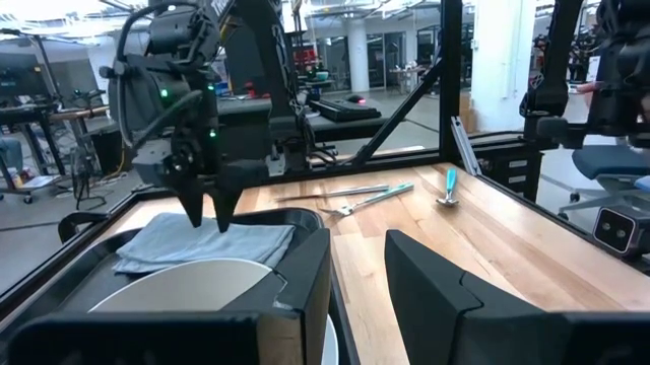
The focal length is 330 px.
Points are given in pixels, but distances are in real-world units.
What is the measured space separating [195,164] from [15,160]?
4039mm

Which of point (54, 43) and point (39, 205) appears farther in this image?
point (54, 43)

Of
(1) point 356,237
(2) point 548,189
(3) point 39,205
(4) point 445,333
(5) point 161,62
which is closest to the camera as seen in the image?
(4) point 445,333

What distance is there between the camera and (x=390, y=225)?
518 millimetres

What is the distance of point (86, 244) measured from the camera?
0.517 meters

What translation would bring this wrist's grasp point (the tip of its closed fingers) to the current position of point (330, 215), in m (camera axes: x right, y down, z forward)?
(-0.006, 0.032, 0.459)

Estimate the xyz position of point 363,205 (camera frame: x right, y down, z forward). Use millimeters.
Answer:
(63, 34, 590)

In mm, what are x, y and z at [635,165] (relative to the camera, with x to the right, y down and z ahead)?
(1529, -102, 1621)

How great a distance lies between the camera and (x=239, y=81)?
157.9cm

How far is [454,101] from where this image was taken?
2.475 ft

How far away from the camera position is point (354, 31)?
4.248m

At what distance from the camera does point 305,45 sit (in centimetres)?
415.7

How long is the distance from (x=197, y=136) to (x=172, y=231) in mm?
222

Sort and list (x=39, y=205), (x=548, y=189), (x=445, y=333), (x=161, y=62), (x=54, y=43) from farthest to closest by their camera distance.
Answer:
(x=54, y=43), (x=39, y=205), (x=548, y=189), (x=161, y=62), (x=445, y=333)

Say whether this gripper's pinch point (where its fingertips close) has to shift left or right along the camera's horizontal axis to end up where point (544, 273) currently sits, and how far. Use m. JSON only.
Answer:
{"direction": "right", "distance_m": 0.247}

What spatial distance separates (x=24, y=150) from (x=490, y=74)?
5.056m

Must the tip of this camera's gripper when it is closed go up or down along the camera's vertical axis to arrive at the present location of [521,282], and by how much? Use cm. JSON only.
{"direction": "down", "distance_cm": 9.2}

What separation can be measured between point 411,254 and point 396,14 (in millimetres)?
4764

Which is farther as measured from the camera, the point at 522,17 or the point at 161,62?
the point at 522,17

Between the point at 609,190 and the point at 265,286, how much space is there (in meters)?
2.298

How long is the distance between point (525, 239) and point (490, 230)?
4.7 centimetres

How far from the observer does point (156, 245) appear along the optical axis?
49.7 cm

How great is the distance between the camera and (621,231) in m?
0.414

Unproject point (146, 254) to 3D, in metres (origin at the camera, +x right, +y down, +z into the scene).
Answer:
(-0.264, 0.100, 0.476)

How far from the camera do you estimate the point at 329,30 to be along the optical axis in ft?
13.867

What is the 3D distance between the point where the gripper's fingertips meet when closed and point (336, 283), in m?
0.307

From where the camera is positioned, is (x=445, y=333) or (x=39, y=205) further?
(x=39, y=205)
